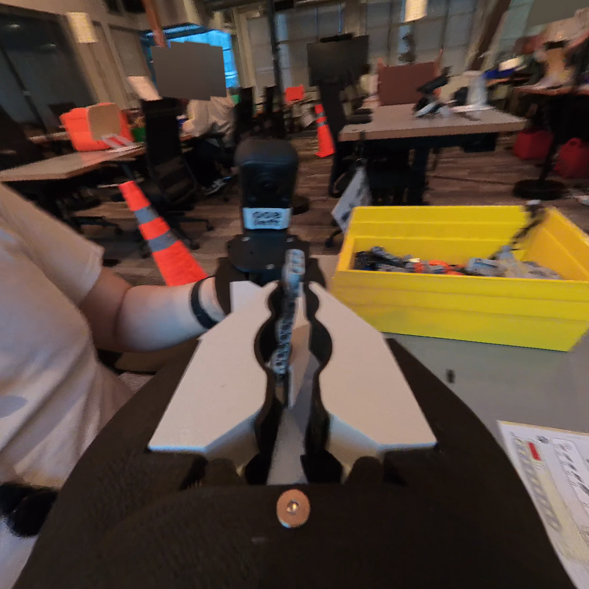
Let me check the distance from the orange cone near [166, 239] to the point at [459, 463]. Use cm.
142.8 centimeters
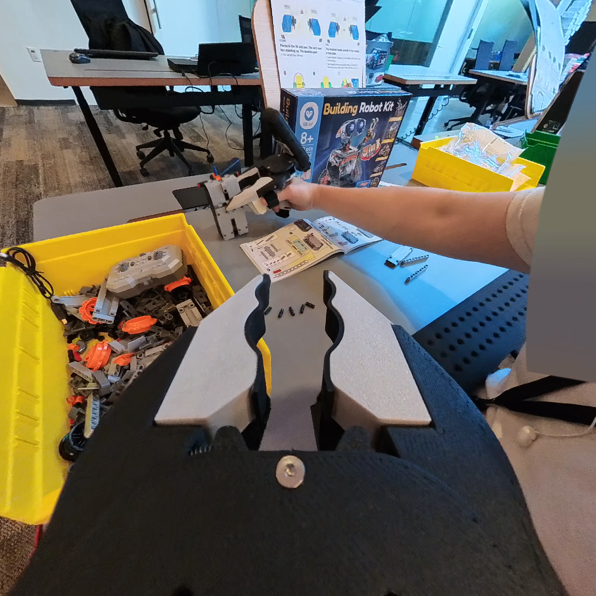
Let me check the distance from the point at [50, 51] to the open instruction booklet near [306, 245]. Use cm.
217.7 centimeters
